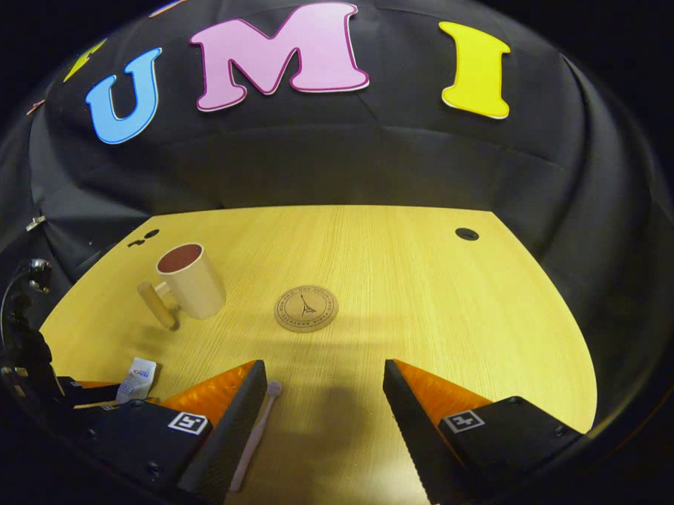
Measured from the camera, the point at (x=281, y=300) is 33 centimetres away.
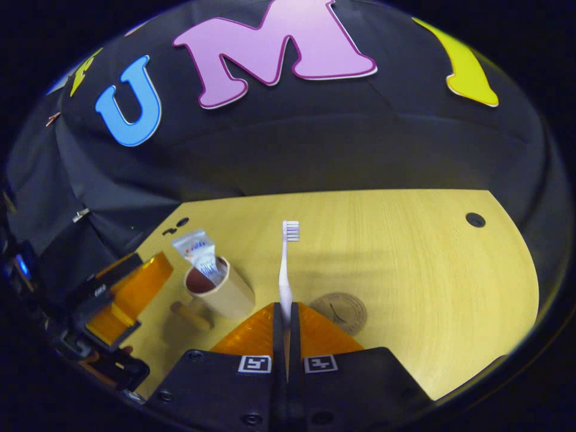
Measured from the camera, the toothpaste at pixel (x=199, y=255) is 23 centimetres away.
